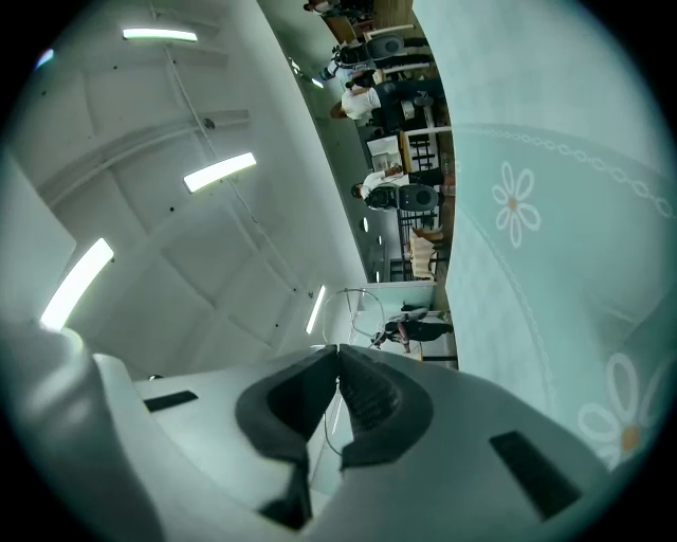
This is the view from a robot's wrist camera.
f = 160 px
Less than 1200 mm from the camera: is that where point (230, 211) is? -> No.
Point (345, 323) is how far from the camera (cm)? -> 426.9 cm.
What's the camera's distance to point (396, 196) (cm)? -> 168.8 cm.
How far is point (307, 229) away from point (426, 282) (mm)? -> 3678 mm.
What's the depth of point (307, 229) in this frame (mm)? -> 4147 mm.
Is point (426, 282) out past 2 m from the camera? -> Yes.
